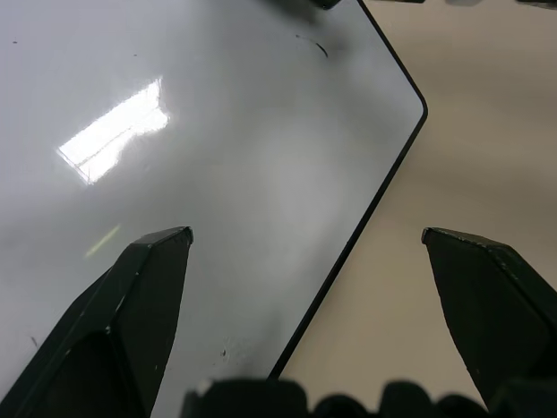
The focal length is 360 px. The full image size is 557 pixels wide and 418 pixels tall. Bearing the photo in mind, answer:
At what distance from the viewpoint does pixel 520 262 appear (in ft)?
0.24

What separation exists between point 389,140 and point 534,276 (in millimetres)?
167

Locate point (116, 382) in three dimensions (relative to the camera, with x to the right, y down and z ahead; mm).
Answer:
(-29, 32, 64)

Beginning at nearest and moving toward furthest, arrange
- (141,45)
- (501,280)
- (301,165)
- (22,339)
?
(501,280)
(22,339)
(141,45)
(301,165)

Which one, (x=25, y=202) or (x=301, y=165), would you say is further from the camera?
(x=301, y=165)

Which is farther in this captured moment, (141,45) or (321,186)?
(321,186)

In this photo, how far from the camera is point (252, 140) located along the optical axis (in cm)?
16.5

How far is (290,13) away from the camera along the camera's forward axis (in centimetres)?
19.3

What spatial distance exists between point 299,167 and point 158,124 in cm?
7.1

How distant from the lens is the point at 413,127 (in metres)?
0.24

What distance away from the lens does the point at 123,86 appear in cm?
13.5

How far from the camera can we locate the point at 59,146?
0.12 metres

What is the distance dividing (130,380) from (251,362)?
0.297 ft

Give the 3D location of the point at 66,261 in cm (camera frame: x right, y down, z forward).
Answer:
(-7.0, 1.8, 11.6)

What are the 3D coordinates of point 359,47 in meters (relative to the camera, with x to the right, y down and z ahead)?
(0.051, -0.102, 0.222)

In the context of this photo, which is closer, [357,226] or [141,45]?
[141,45]

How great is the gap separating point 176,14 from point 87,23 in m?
0.04

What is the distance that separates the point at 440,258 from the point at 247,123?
0.345ft

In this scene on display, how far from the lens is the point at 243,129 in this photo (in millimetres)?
163

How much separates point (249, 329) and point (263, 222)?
47 millimetres

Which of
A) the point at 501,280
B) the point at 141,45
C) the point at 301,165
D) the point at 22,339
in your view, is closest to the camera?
the point at 501,280

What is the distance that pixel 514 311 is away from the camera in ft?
0.22

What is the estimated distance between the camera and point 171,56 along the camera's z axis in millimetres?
149
